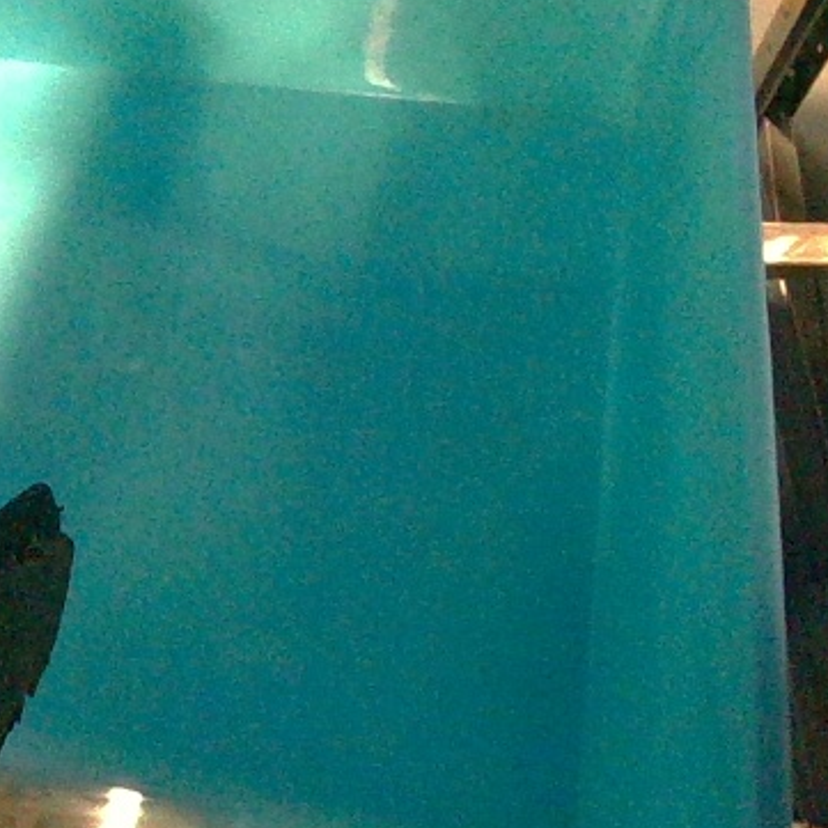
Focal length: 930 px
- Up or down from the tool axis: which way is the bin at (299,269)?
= down
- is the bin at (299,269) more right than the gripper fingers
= No.
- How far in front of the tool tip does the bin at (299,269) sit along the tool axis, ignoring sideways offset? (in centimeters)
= 18.4
